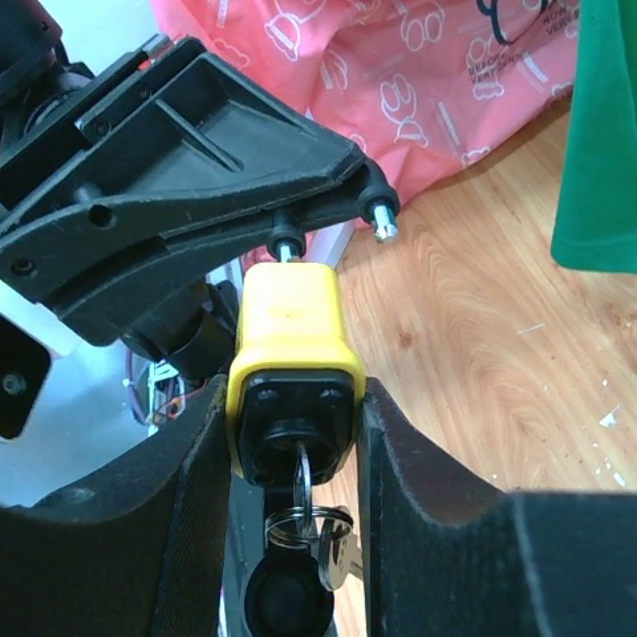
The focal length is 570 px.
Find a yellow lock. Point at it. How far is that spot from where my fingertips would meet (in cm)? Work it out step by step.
Where the fingertips would meet: pixel (300, 390), depth ≈ 14.9 cm
Yellow lock: pixel (292, 315), depth ≈ 12.7 cm
Forward = object depth − fingertip depth = 12.7 − 14.9 = -2.2 cm
Right of the fingertips ≈ -0.1 cm
Down from the fingertips ≈ -2.0 cm
Distance = √(forward² + right² + down²) = √((-2.2)² + (-0.1)² + (-2.0)²) = 3.0 cm
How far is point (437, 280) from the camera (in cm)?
51.9
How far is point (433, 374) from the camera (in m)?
0.47
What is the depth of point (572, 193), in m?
0.29
